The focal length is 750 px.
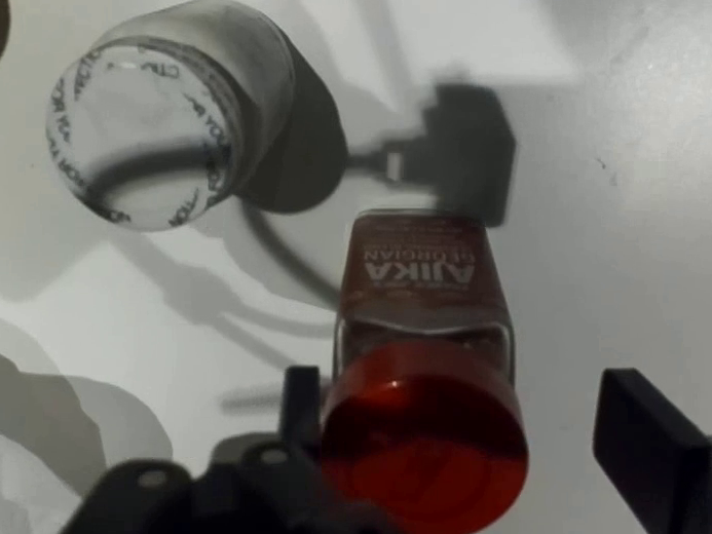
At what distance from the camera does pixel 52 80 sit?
238 millimetres

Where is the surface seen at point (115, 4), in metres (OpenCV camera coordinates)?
(-0.072, -0.079, 0.228)

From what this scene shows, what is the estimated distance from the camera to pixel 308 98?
235 mm

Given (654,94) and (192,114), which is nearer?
(192,114)

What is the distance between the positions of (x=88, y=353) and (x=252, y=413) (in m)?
0.065

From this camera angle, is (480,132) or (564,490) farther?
(564,490)

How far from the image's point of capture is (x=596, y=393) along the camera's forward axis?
271 millimetres

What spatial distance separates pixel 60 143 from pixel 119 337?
0.425ft

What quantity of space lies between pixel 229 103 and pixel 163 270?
0.381 ft

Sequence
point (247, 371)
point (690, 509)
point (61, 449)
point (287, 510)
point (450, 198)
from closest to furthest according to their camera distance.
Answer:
1. point (287, 510)
2. point (690, 509)
3. point (450, 198)
4. point (247, 371)
5. point (61, 449)

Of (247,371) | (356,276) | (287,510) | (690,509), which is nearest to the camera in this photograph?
(287,510)

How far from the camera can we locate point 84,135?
0.157m

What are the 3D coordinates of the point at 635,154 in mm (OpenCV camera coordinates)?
(85, -34, 236)

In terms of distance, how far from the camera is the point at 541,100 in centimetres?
23.1

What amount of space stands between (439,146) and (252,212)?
65mm

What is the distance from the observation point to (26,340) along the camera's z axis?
277mm

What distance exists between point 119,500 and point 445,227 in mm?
142

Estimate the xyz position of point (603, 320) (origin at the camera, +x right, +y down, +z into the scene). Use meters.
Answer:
(0.084, 0.019, 0.259)

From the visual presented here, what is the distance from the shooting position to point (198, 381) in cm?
27.9

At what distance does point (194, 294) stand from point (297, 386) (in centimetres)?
12.5

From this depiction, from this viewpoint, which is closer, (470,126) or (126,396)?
(470,126)

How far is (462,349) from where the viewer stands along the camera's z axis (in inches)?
6.41

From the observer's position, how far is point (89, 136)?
157mm
